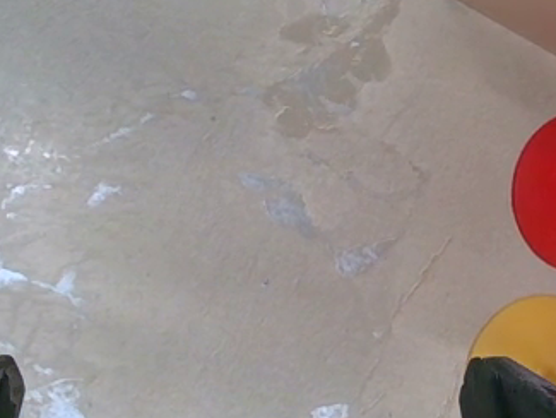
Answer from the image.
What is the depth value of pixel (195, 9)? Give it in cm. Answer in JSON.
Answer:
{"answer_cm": 29.5}
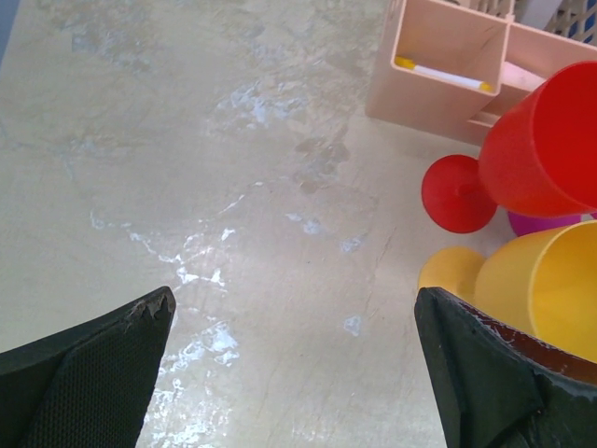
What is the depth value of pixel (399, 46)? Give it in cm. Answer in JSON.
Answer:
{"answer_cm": 34.8}
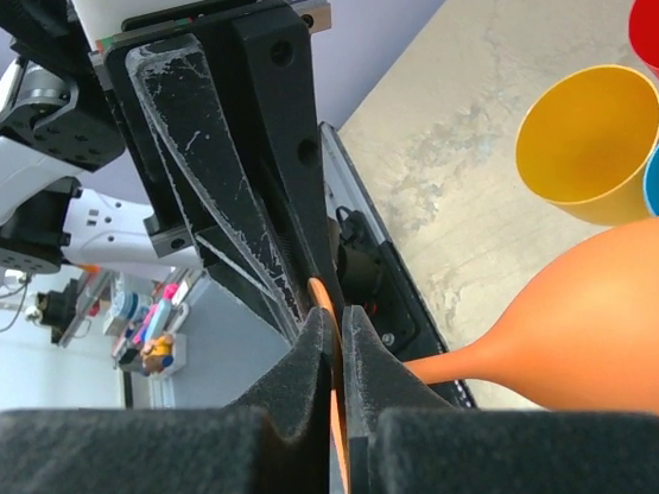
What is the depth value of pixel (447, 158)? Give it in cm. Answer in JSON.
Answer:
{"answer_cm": 58.6}
